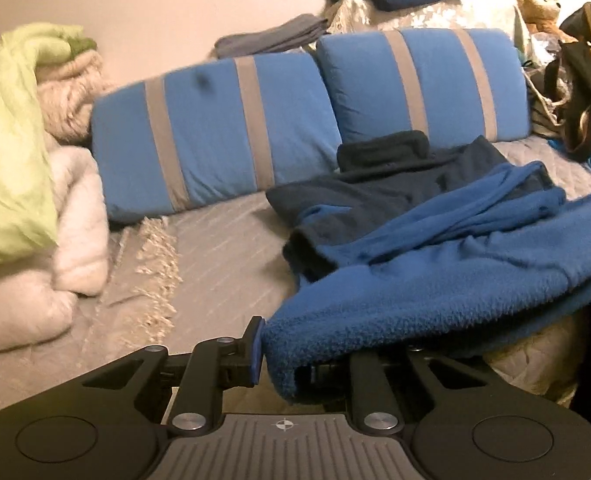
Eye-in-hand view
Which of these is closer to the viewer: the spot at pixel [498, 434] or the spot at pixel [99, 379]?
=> spot at pixel [498, 434]
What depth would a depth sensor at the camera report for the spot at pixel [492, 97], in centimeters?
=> 63.8
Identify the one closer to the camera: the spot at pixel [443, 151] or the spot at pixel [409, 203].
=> spot at pixel [409, 203]
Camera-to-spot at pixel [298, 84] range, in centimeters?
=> 63.7
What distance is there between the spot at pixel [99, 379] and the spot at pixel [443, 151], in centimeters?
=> 72.8
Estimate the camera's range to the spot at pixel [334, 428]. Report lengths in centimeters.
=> 5.7
